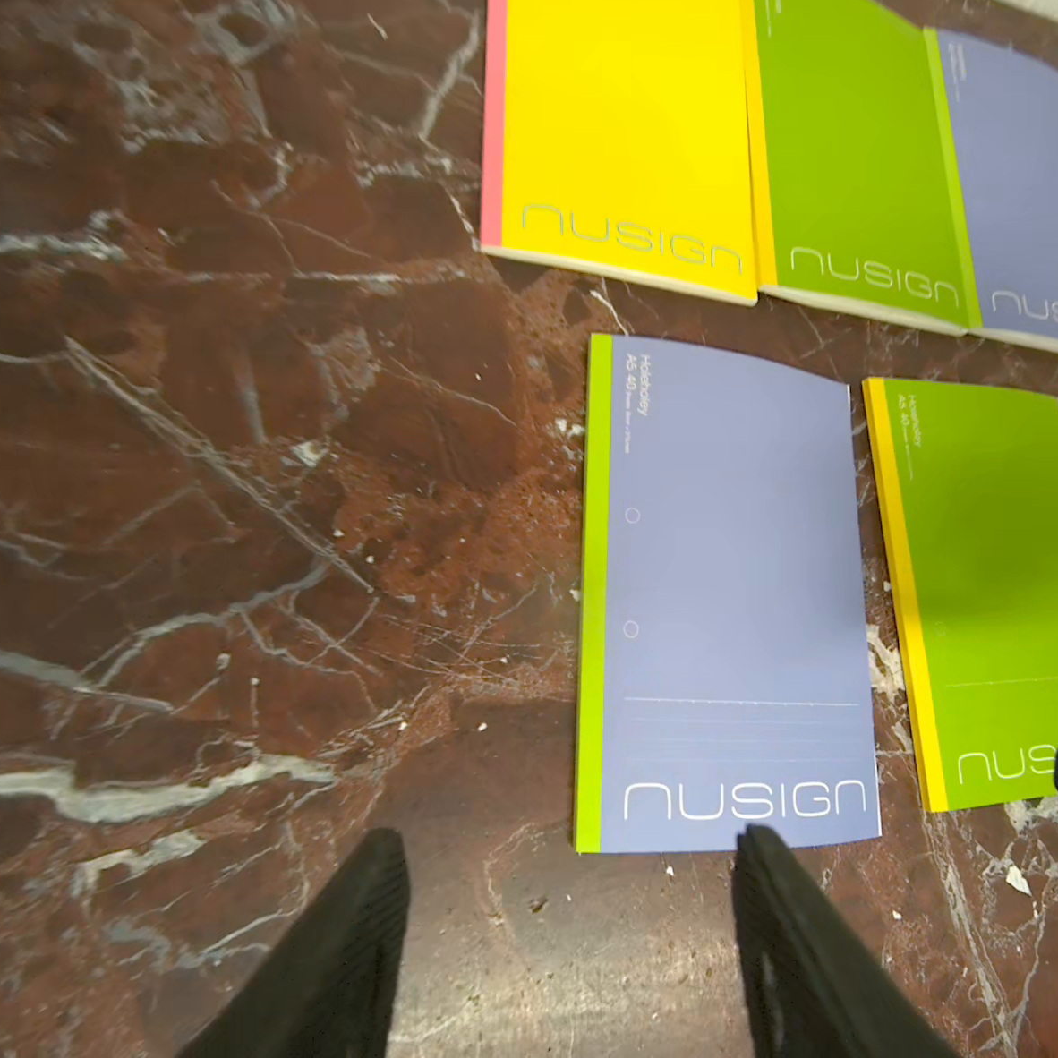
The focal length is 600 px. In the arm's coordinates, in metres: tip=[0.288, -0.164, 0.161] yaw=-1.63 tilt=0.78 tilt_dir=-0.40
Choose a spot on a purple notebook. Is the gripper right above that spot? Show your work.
Purple notebook: pixel (728, 590)
Where the gripper would land: (450, 756)
Gap right in the picture ≈ 0.125 m
Gap up in the picture ≈ 0.065 m
Picture right, in the arm's axes = (cos(yaw), sin(yaw)) = (cos(-1.63), sin(-1.63)) = (-0.059, -0.998)
Picture up, in the arm's axes = (-sin(yaw), cos(yaw)) = (0.998, -0.059)
Move = gap right × picture right + gap up × picture up = 0.125 × (-0.059, -0.998) + 0.065 × (0.998, -0.059) = (0.057, -0.129) m
New position = tip + move = (0.288, -0.164) + (0.057, -0.129) = (0.345, -0.293) m
Distance to move = √(0.057² + (-0.129)²) = 0.141 m
Lined up (within 0.02 m)? 0.141 ≥ 0.02, so no
